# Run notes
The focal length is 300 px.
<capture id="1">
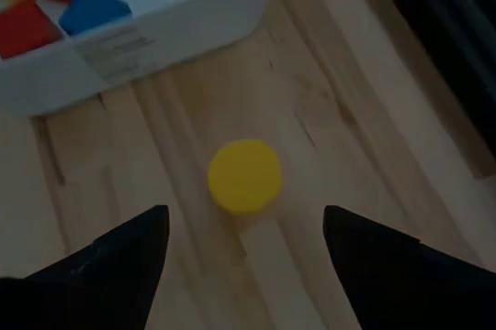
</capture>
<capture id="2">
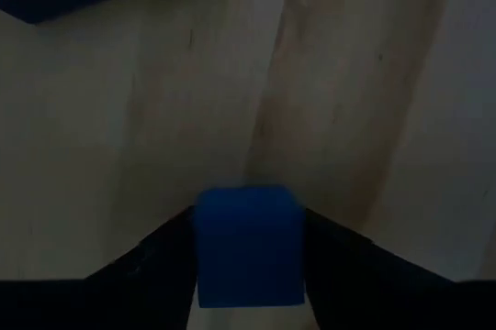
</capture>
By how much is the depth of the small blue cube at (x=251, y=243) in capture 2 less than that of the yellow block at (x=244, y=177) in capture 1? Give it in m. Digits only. 0.026
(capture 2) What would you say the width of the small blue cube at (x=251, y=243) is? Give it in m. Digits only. 0.032
